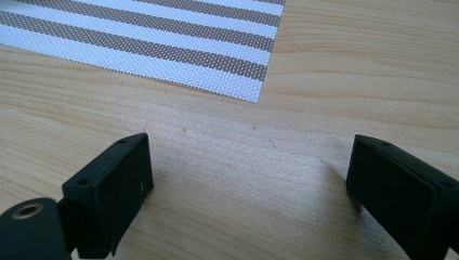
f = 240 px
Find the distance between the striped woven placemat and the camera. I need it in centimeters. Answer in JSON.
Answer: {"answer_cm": 13.9}
